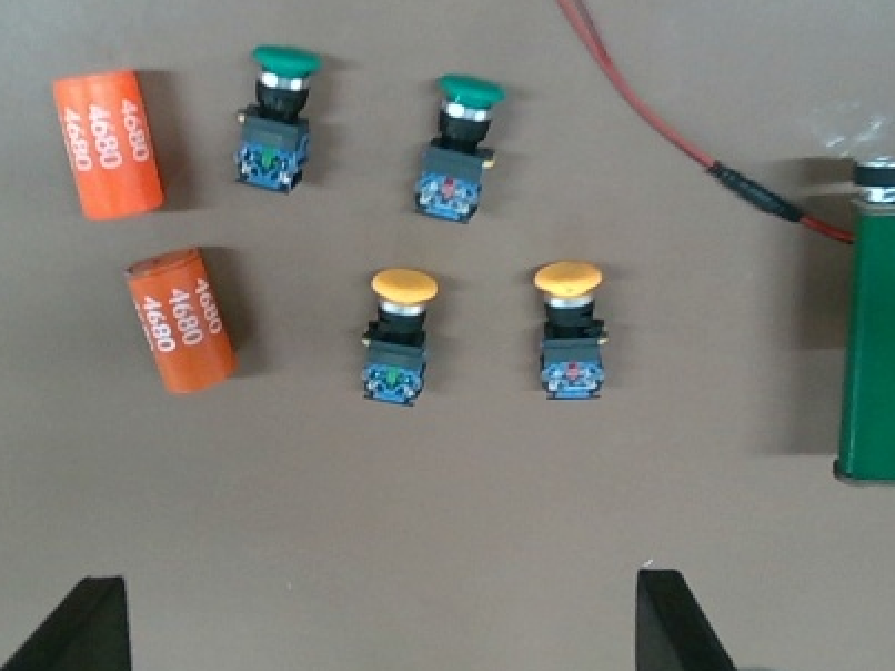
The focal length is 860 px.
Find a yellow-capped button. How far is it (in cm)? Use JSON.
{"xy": [565, 278], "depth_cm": 50.0}
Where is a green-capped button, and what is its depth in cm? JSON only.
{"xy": [294, 63], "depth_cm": 47.3}
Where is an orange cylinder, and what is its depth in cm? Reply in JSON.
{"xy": [103, 107], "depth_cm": 47.9}
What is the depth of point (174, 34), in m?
0.503
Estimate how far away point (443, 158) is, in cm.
48.3
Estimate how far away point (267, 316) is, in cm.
55.1
